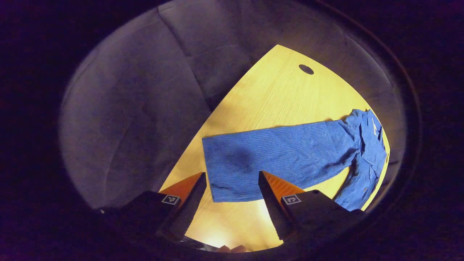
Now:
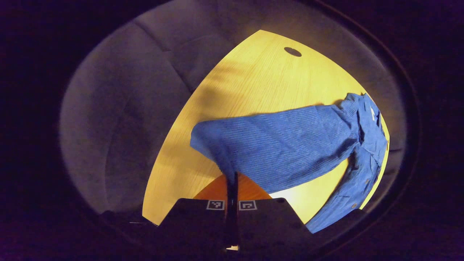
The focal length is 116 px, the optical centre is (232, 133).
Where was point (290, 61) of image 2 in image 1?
[303, 78]
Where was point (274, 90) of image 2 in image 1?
[289, 106]
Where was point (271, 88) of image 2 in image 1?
[287, 103]
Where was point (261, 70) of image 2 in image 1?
[278, 86]
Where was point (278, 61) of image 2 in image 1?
[293, 78]
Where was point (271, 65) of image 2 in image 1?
[287, 82]
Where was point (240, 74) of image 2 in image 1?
[261, 89]
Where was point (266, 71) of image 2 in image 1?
[283, 88]
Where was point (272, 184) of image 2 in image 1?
hidden
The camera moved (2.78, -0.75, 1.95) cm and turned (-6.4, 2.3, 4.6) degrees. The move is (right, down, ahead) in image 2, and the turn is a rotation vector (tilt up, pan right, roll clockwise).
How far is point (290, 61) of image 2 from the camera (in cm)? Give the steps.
Match in image 1: (303, 78)
Lens distortion: too large to triangulate
Depth by eye: about 21.4 cm
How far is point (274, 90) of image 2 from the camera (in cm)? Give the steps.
Match in image 1: (289, 106)
Lens distortion: too large to triangulate
Depth by eye: about 19.6 cm
